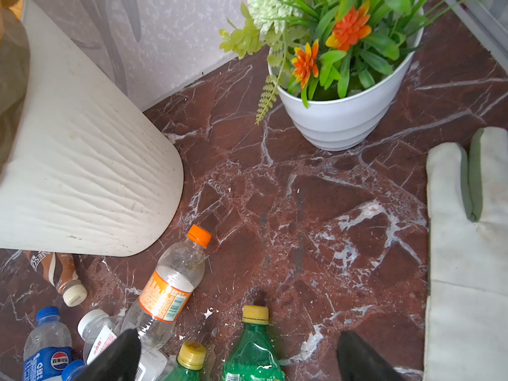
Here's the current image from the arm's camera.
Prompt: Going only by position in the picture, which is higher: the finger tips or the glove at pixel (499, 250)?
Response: the glove at pixel (499, 250)

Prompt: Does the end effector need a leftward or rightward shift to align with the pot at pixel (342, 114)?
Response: right

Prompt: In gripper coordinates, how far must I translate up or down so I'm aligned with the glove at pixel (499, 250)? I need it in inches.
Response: down by 1.4

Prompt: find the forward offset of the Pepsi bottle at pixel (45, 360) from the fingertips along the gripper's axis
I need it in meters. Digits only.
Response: 0.152

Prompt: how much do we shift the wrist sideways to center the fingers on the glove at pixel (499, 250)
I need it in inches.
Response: right by 9.3

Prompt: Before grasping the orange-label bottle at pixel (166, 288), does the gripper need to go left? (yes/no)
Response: yes

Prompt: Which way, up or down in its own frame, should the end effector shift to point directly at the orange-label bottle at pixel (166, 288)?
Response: down

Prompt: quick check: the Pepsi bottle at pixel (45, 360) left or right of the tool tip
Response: left

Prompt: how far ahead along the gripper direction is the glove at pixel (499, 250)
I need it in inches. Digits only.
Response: 4.1

